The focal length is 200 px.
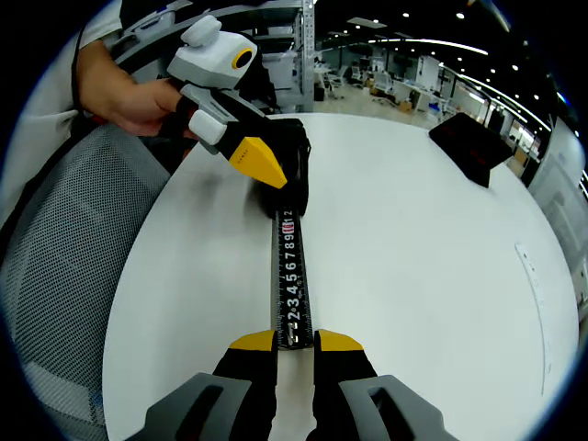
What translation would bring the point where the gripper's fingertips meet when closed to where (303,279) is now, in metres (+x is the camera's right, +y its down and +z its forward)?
(0.001, -0.027, 0.016)

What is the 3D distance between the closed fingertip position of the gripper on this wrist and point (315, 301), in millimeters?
25

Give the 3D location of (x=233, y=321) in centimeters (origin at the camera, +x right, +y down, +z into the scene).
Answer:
(-4.9, 6.9, 13.6)

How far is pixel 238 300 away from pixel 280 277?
42 mm

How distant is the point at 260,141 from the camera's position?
15.0 cm

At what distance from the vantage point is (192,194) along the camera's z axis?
238mm

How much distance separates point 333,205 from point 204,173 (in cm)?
20.4

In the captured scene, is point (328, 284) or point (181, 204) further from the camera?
point (181, 204)

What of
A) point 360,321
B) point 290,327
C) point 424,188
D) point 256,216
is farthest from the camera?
point 424,188

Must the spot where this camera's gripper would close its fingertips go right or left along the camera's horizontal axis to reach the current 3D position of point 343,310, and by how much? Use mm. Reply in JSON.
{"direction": "right", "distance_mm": 32}

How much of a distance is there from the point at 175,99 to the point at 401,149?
1.213ft

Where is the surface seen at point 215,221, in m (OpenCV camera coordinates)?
(-0.090, -0.013, 0.201)

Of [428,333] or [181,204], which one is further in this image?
[181,204]

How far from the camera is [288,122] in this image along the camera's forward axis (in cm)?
18.9

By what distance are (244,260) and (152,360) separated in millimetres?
133

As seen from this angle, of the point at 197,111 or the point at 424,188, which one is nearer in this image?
the point at 197,111

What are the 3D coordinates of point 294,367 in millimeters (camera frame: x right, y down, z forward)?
(-2, 96, 114)

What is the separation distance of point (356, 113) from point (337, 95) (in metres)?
1.321

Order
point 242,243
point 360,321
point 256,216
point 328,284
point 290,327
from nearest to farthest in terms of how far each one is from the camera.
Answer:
point 290,327 → point 360,321 → point 328,284 → point 242,243 → point 256,216

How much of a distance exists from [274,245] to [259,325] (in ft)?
0.233

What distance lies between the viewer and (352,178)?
24.4cm

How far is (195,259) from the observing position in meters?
0.171

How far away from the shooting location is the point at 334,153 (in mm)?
286

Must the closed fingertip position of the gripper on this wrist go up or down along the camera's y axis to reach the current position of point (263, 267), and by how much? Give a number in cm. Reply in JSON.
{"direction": "up", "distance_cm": 3.2}

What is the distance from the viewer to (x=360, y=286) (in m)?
0.153

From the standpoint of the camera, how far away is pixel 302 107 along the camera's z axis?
0.898m

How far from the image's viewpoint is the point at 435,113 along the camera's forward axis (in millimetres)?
2788
